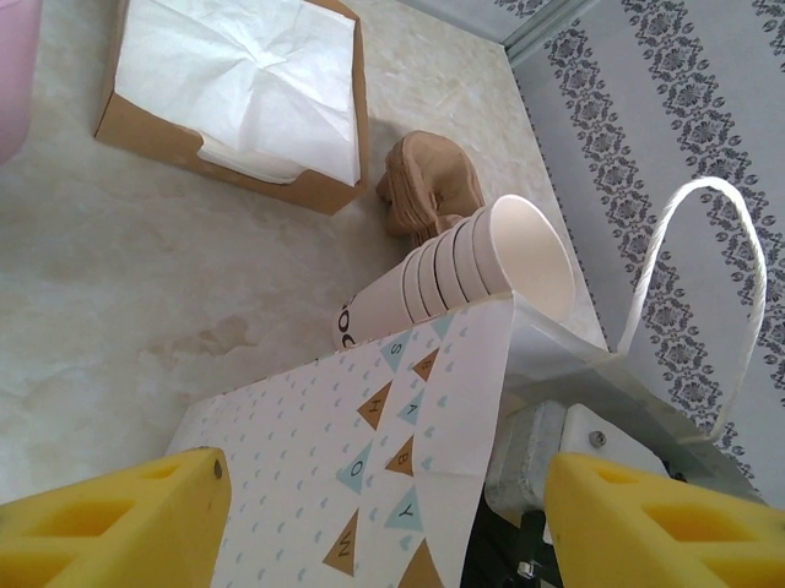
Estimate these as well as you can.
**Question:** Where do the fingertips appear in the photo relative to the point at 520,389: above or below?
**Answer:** below

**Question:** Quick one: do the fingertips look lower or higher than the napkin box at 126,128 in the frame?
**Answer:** lower

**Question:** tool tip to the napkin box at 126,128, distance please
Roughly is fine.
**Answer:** approximately 34 cm

